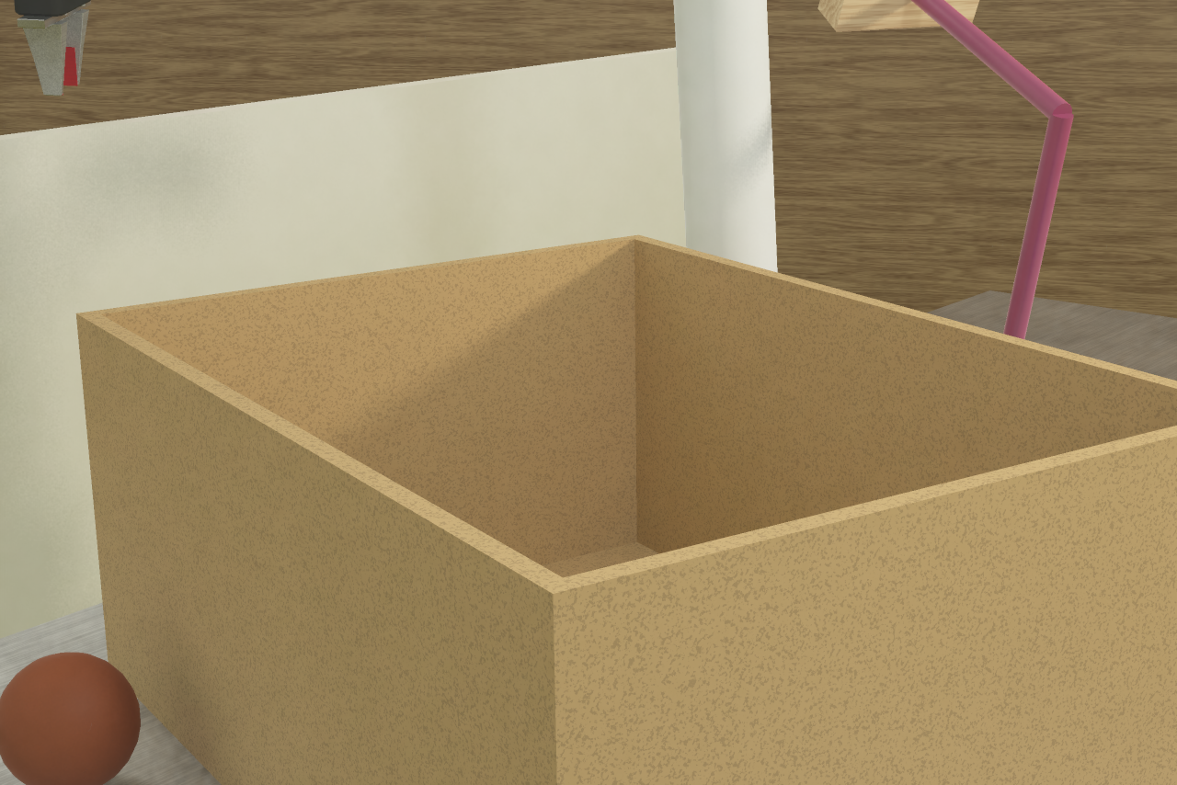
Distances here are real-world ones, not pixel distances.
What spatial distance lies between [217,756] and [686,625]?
0.989 ft

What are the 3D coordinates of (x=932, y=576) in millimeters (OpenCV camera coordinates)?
(106, 57, 575)

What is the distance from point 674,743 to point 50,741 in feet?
0.986

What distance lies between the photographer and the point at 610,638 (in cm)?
51.1

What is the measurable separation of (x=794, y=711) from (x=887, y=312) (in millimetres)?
291

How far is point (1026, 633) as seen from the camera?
605mm

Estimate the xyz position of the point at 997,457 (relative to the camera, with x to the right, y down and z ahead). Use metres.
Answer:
(0.168, 0.027, 0.765)

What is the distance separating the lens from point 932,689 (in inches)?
23.10

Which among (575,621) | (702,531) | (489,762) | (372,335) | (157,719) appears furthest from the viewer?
(702,531)

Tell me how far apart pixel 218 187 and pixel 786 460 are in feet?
2.066

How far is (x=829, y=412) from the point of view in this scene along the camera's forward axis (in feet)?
2.796

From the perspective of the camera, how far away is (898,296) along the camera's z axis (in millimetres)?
3201

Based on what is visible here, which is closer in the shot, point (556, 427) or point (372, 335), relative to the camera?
point (372, 335)

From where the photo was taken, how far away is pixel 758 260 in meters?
1.040

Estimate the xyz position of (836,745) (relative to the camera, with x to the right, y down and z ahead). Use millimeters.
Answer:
(76, 108, 569)

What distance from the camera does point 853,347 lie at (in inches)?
32.70

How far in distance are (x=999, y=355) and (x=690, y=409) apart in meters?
0.226

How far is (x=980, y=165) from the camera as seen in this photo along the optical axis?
3.110 metres

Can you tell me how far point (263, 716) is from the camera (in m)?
0.702

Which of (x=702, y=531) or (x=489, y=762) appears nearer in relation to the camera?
(x=489, y=762)

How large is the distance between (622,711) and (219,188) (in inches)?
36.34

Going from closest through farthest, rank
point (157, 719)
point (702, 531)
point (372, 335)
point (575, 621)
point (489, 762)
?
point (575, 621) < point (489, 762) < point (157, 719) < point (372, 335) < point (702, 531)

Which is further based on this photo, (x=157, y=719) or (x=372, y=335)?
(x=372, y=335)
